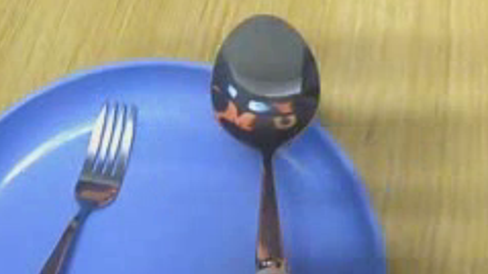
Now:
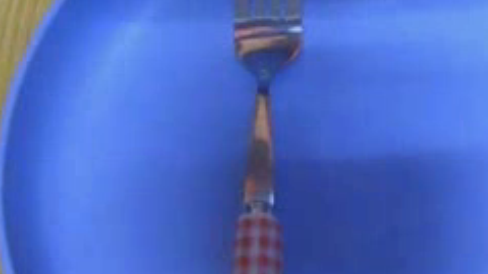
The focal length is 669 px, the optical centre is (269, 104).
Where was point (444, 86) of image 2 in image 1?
[196, 240]
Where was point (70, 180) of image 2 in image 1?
out of view
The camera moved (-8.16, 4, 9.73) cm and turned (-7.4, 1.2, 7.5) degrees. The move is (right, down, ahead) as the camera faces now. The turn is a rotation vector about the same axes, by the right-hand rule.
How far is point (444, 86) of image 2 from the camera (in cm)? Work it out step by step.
In image 1: (196, 240)
Lens distortion: too large to triangulate
Depth ≈ 19.0 cm
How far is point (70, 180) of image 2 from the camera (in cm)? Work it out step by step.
In image 1: out of view, so can't triangulate
Depth ≈ 18.3 cm
